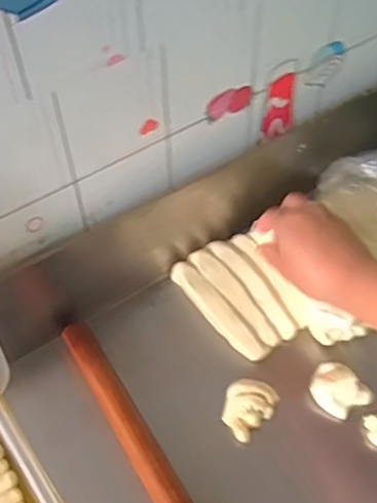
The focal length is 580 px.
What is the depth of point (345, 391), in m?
0.511
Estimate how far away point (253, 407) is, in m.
0.506
